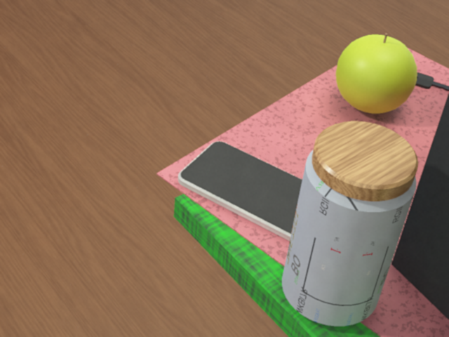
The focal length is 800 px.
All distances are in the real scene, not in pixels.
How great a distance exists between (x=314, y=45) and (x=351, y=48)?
148.3 cm

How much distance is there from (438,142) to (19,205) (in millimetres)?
1254

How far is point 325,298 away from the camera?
0.601 m

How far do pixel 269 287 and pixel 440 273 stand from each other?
0.138 m

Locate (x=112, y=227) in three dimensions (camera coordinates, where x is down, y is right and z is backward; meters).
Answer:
(0.123, -0.234, -1.665)

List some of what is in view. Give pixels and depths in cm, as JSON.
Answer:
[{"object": "jar", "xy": [348, 221], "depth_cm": 54.6}]

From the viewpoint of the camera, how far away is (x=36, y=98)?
1.973m

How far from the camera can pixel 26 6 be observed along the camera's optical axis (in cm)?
229.6

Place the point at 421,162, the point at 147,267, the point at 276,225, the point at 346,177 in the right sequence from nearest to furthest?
the point at 346,177, the point at 276,225, the point at 421,162, the point at 147,267

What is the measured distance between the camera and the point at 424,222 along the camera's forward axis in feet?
2.064

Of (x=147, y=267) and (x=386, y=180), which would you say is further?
(x=147, y=267)

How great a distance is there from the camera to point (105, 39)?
7.227ft

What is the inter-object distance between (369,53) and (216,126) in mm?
1166

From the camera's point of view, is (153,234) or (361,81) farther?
(153,234)

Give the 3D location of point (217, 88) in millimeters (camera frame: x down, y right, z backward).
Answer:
(-208, -17, -2074)

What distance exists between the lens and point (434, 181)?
60.5cm

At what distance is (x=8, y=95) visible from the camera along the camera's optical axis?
1.971 m

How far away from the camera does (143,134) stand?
1905 millimetres
